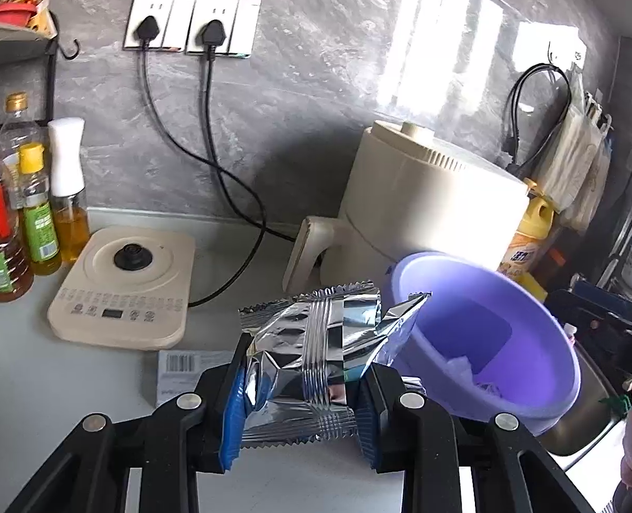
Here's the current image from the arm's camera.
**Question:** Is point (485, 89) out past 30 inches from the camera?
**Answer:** no

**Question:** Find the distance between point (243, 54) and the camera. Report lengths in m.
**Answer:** about 0.355 meters

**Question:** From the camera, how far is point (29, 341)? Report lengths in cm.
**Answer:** about 25.0 centimeters

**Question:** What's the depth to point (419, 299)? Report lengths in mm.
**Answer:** about 130 millimeters

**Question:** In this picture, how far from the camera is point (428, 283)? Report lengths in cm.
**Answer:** about 30.2 centimeters

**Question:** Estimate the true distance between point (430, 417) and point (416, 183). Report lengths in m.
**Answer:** about 0.259 meters

